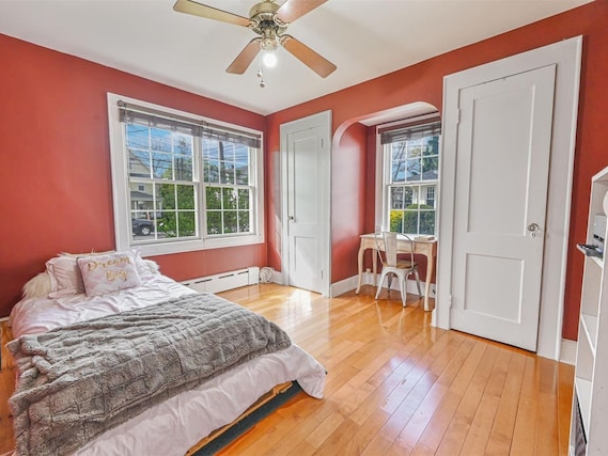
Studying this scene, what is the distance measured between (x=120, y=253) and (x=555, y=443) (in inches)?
127

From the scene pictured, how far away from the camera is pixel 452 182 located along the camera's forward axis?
2499mm

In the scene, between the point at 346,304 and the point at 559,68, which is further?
the point at 346,304

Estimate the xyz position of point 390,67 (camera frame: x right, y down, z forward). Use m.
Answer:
(0.85, -1.58, 2.75)

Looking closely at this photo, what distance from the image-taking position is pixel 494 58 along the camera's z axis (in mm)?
2254

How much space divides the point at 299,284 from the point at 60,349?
113 inches

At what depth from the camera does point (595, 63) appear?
1878mm

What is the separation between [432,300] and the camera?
3319 millimetres

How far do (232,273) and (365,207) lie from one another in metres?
2.13

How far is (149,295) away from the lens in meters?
2.17

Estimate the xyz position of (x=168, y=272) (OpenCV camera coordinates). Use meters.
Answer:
(-1.57, 0.52, 3.24)

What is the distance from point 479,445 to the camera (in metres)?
1.38

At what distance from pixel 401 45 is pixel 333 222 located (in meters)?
1.96

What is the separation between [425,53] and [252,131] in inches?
92.1

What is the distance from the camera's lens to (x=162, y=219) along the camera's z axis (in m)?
3.20

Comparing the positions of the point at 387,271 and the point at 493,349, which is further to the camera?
the point at 387,271

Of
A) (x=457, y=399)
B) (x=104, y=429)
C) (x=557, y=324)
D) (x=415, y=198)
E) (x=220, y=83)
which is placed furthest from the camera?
(x=415, y=198)

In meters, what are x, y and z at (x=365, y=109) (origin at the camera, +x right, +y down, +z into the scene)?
(0.68, -1.31, 3.07)

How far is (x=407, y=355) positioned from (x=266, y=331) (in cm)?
126

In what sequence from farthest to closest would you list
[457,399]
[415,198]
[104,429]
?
1. [415,198]
2. [457,399]
3. [104,429]

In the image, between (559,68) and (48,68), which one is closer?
(559,68)

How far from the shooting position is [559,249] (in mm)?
2058

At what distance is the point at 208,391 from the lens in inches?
53.2
